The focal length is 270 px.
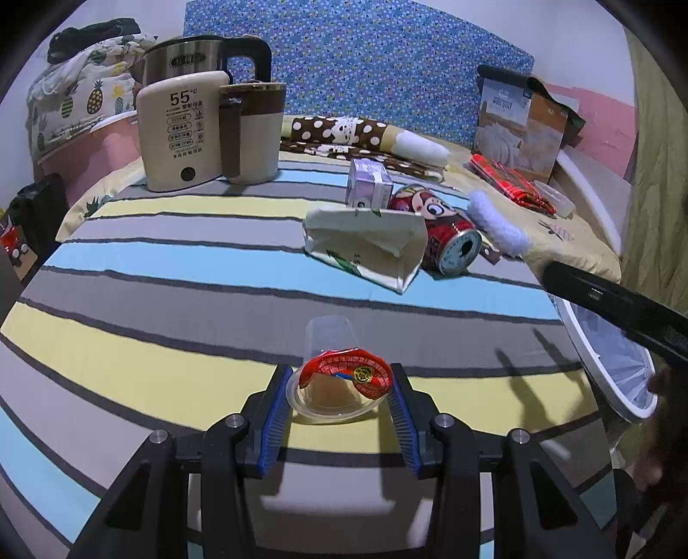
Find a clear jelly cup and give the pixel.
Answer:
(340, 387)

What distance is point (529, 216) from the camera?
24.81 inches

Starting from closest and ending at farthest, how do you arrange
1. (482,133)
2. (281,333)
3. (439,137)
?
(281,333)
(482,133)
(439,137)

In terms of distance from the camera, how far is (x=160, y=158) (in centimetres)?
24.6

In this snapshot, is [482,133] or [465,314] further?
[482,133]

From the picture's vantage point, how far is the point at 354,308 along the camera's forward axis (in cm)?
17.7

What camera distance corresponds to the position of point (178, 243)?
0.203 meters

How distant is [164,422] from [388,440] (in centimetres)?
11.4

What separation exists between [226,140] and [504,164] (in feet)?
4.181

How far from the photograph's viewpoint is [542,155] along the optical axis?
0.851 m

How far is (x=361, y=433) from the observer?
0.118 meters

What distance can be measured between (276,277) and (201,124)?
0.808ft

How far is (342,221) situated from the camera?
186 mm

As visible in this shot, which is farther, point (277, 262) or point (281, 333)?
point (277, 262)

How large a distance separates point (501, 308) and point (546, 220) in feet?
2.522

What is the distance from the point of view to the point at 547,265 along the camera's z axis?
11.6cm

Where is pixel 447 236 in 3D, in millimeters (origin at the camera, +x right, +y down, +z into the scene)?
(83, -51, 190)

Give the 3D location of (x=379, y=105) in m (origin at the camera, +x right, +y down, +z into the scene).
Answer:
(0.195, -1.005, 1.082)
